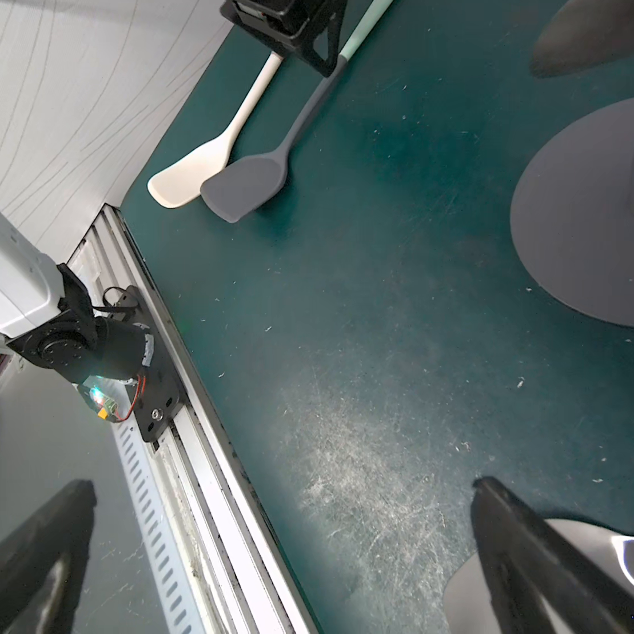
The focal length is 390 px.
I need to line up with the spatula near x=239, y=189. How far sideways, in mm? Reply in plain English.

The lateral move that lines the hand up with the spatula near x=239, y=189 is 45 mm to the left.

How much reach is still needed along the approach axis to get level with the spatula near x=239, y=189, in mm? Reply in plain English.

For the fingertips to be even with the spatula near x=239, y=189, the arm must advance 358 mm.

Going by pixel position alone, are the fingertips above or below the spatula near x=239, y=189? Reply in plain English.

In the 2D image, the fingertips are below the spatula near x=239, y=189.

